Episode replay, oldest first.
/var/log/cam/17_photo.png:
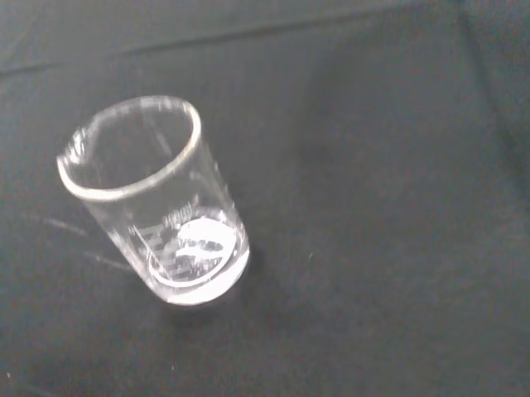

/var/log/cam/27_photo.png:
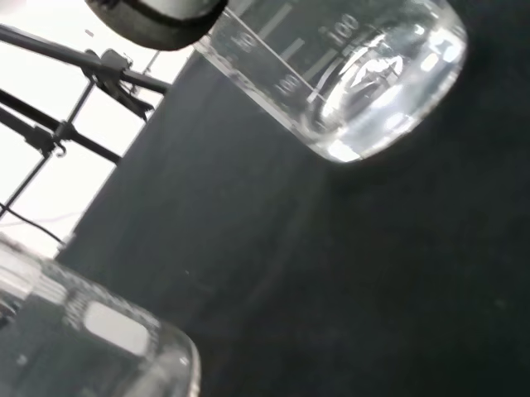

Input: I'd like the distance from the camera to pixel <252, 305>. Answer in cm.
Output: 16.6cm
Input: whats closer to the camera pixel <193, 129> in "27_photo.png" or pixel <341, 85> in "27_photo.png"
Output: pixel <341, 85> in "27_photo.png"
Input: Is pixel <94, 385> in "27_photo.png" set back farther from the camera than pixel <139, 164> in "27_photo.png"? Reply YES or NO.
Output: NO
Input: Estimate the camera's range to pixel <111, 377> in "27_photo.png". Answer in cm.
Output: 13.8cm
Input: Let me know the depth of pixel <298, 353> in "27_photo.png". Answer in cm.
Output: 13.3cm
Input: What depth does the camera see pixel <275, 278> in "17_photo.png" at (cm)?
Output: 27.8cm
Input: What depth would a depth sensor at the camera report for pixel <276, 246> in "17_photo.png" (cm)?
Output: 29.2cm
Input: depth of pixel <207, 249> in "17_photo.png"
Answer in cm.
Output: 26.3cm
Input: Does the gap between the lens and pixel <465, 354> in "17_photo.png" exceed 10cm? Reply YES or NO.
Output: YES
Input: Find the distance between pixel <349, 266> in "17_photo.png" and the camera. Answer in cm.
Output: 27.2cm
